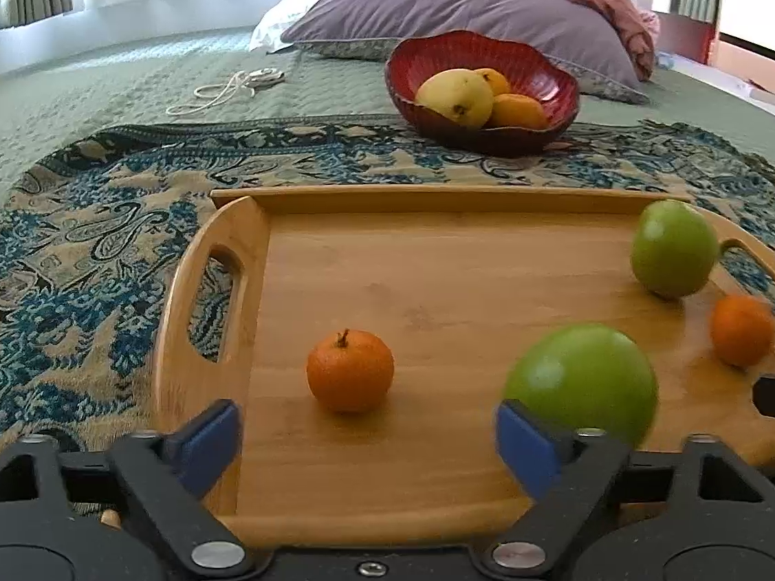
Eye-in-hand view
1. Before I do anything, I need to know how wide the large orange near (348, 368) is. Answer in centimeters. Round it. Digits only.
3
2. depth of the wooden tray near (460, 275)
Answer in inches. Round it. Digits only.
11
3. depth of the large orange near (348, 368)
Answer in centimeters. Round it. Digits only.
19
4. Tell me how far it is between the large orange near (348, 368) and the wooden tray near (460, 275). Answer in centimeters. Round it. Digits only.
12
